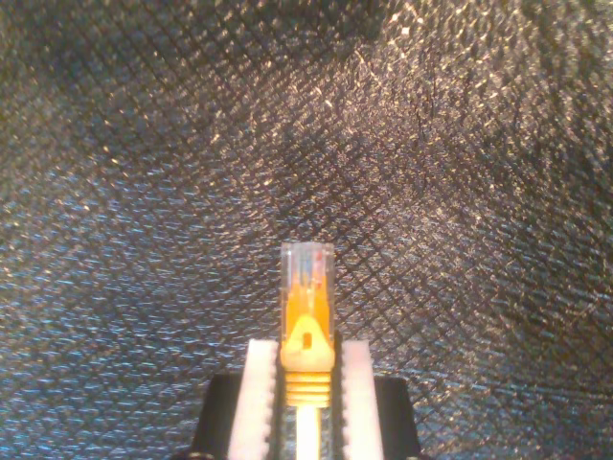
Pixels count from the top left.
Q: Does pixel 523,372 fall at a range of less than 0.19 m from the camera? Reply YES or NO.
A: NO
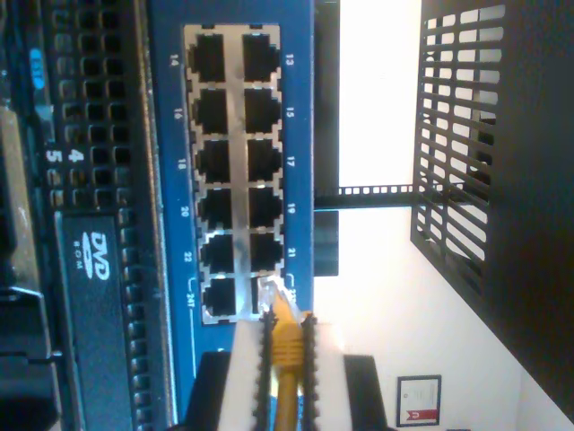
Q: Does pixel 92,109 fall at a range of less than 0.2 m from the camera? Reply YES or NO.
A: YES
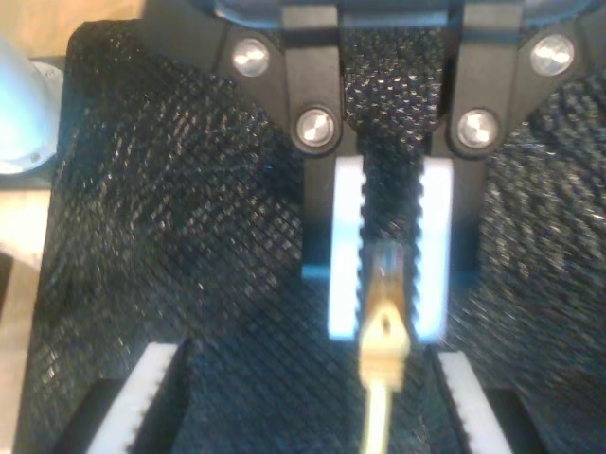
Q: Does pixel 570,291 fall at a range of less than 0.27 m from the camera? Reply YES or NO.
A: NO
